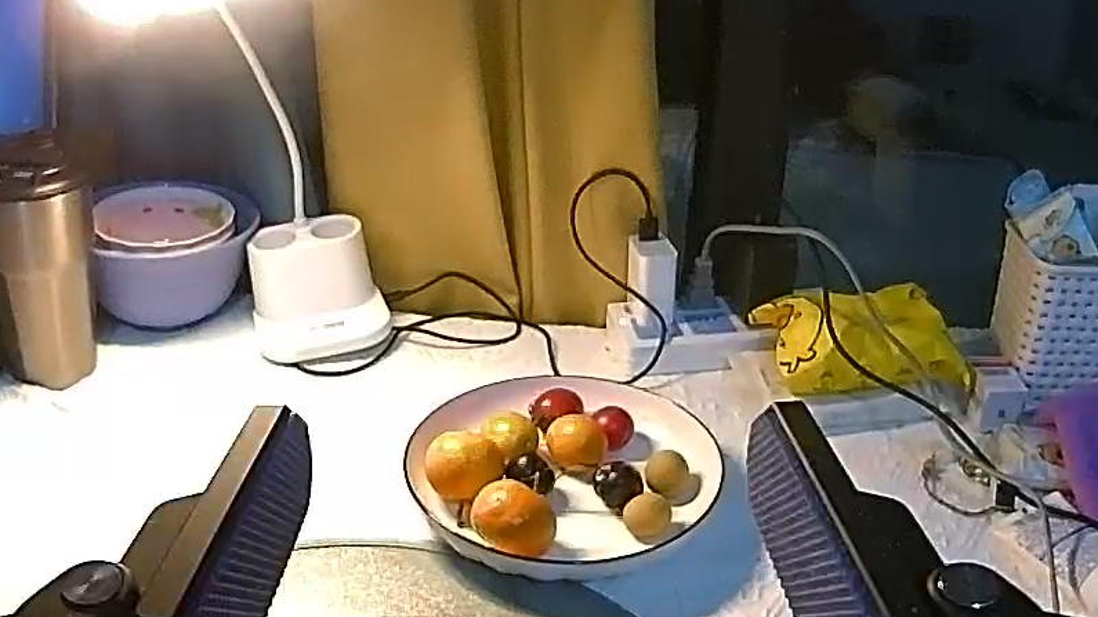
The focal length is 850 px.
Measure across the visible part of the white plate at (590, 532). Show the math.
Real span ≈ 17.9 cm
Opposite edges: (405, 477), (723, 477)
Span in pixels = 723 − 405 = 318 px
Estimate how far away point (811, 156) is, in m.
0.685
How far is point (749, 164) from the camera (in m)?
0.676
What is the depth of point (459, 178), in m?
0.638
